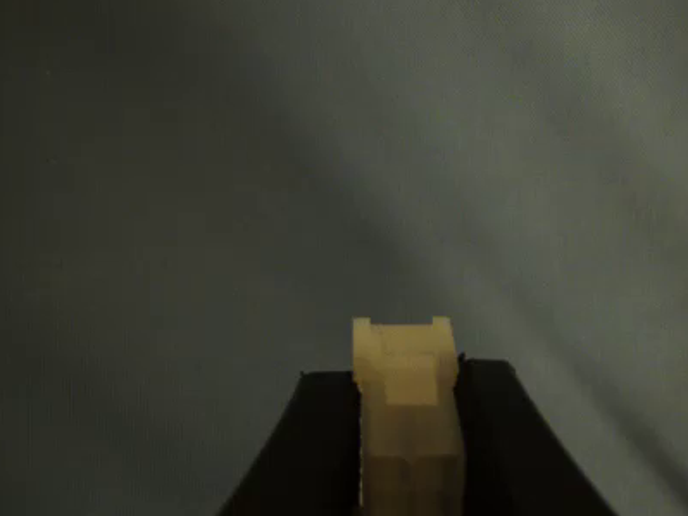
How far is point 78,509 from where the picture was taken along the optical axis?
250 millimetres

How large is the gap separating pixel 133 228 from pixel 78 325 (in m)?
0.026

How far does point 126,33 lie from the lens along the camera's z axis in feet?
0.706

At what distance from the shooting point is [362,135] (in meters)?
0.220

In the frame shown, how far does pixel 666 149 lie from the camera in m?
0.221

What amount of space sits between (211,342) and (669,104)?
0.112 m

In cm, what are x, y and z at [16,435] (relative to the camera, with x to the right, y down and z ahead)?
(-7.5, 4.1, 24.4)

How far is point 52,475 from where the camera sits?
0.811 ft

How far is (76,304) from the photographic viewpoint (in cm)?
23.3

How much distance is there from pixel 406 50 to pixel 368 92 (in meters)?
0.011

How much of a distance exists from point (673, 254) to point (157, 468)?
4.99 inches

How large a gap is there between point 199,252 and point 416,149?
52 millimetres

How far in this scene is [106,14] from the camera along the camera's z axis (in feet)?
0.703

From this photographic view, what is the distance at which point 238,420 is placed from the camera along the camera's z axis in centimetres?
24.0

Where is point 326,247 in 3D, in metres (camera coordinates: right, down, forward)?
(-0.004, -0.002, 0.227)

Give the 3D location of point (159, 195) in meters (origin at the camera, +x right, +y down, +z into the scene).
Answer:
(-0.039, -0.013, 0.224)

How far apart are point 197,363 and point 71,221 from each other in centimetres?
4.1

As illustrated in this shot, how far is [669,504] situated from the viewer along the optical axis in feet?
0.807
